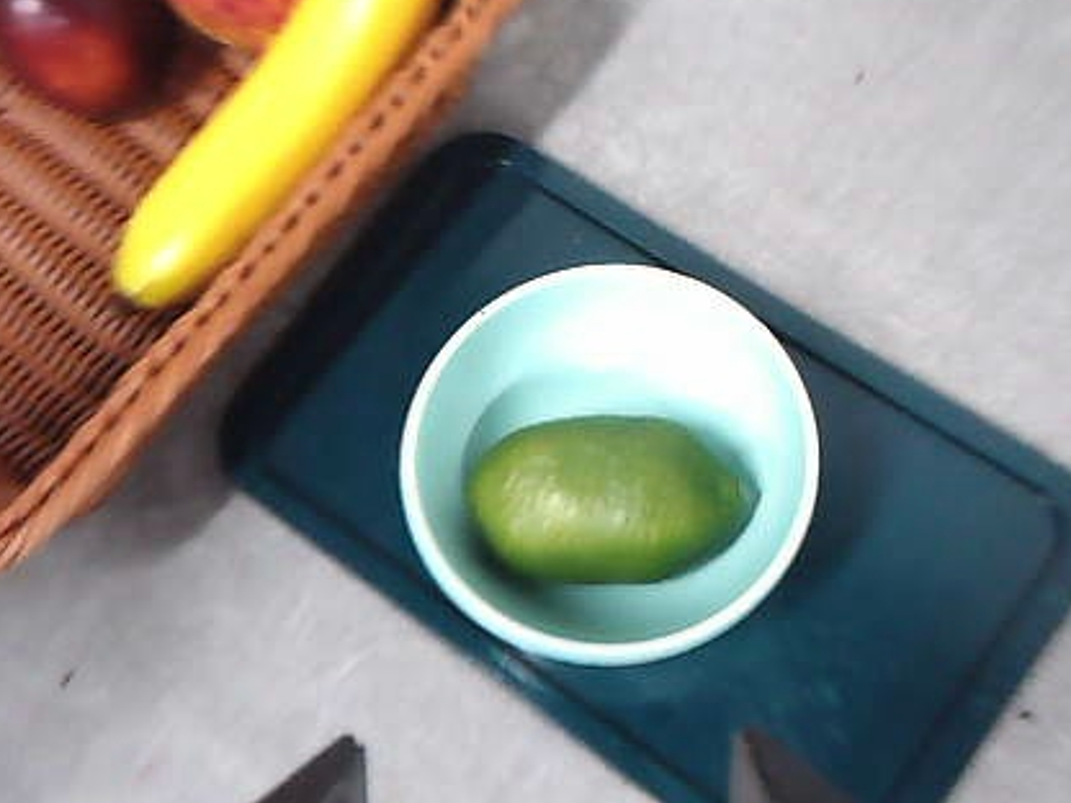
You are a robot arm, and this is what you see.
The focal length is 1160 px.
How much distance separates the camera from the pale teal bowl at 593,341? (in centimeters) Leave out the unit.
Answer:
37.2
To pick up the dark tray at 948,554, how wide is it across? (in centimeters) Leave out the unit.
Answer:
16.0
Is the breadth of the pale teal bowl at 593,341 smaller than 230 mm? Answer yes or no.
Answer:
yes
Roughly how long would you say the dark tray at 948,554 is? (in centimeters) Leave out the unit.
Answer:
26.8
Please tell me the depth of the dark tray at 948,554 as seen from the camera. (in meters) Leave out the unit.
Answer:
0.373
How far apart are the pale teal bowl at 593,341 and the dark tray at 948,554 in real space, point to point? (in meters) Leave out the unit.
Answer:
0.133
